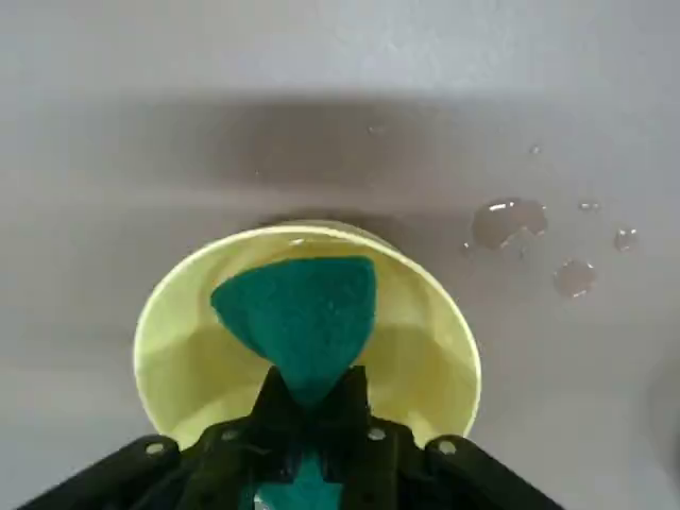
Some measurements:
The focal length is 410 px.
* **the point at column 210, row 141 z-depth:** 0.157 m
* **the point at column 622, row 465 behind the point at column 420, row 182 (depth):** 0.045 m
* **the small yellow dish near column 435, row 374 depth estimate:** 0.162 m
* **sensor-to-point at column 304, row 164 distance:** 0.159 m
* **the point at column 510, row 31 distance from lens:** 0.139 m
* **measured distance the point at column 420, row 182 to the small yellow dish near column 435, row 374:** 0.076 m
